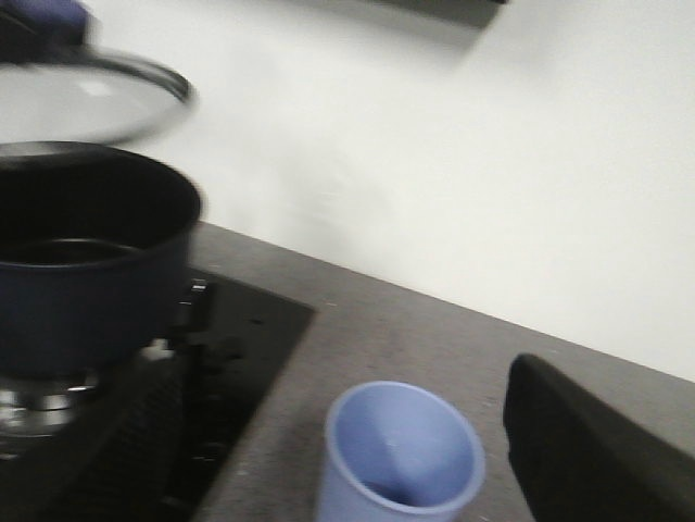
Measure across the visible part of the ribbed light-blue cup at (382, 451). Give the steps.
True size ≈ 8.4 cm
Opposite edges: (326, 451), (482, 451)
Size in the image = 482 - 326 = 156 px
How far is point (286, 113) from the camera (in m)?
0.556
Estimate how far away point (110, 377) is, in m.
0.356
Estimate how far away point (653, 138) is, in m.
0.502
